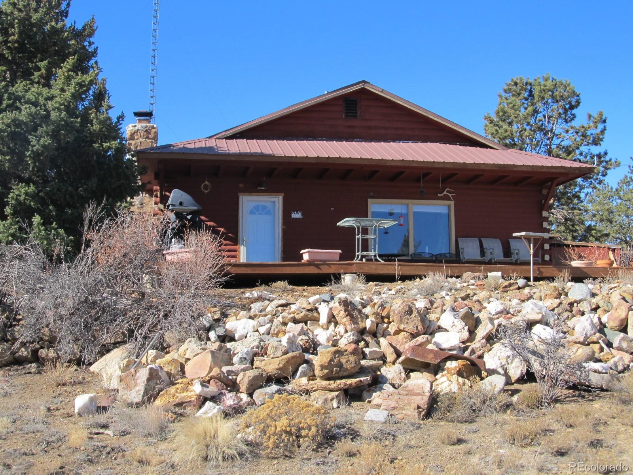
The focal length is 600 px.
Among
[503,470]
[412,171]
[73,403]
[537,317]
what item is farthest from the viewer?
[412,171]

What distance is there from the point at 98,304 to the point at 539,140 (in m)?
24.4

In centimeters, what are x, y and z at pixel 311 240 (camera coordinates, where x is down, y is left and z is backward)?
(7, 11, -1348)

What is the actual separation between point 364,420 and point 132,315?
3.72 meters

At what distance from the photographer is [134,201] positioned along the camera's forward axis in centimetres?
1641

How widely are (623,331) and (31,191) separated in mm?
9843

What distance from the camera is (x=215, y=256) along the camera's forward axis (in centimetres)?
929

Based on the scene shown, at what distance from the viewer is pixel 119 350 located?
25.4ft

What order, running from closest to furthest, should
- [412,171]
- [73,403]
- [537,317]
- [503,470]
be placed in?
[503,470] < [73,403] < [537,317] < [412,171]

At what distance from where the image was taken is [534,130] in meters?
27.7

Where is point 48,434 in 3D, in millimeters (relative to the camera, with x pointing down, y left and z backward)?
(1858, 2521, -5625)

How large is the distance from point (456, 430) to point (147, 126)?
13718mm

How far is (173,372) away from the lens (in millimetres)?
6871

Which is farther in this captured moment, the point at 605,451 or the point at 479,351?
the point at 479,351

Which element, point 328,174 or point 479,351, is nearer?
point 479,351

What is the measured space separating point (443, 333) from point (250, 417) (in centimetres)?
303

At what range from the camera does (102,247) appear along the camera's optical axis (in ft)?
28.6

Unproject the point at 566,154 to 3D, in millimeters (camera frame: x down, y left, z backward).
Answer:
(-3803, -11535, -27531)

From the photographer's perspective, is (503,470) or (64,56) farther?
(64,56)

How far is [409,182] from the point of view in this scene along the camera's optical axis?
1408 cm

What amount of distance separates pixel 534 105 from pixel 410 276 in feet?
64.5

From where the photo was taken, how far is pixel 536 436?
5656 millimetres

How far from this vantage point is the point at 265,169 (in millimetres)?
13266
